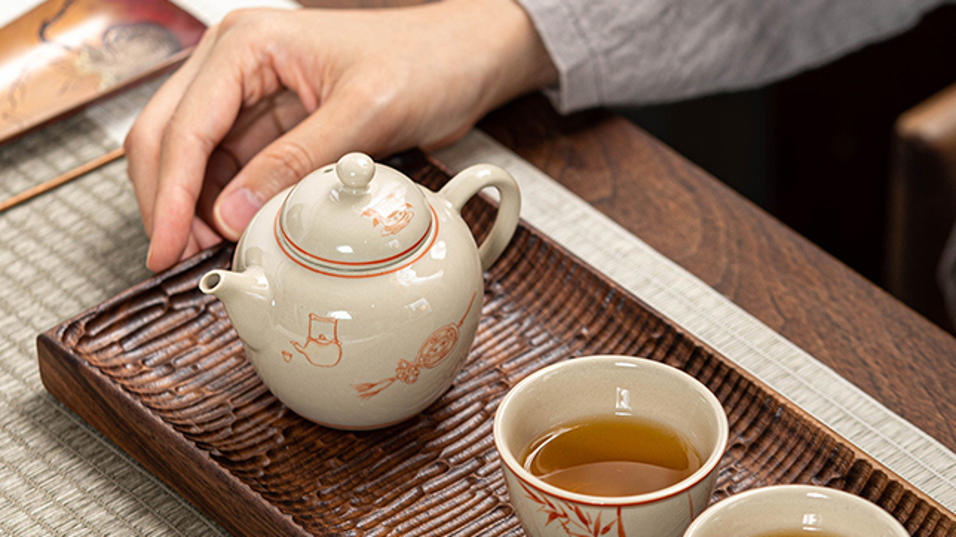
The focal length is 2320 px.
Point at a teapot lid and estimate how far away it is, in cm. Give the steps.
Location: (355, 218)
Opposite edges: (276, 224), (434, 212)
Size in pixels = √((434 − 276)² + (224 − 212)²) = 158 px
True size ≈ 5.0 cm
Distance from the camera = focal length × true size ÷ size in pixels = 2320 × 5.0 ÷ 158 = 73.4 cm
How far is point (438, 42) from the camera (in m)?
0.90
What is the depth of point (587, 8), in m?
0.95
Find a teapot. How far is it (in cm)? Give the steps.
Location: (364, 290)
Opposite edges: (257, 373), (509, 177)
Size in pixels = √((509 − 257)² + (373 − 177)²) = 319 px
True size ≈ 10.2 cm
Distance from the camera = focal length × true size ÷ size in pixels = 2320 × 10.2 ÷ 319 = 74.2 cm
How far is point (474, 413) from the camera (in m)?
0.78
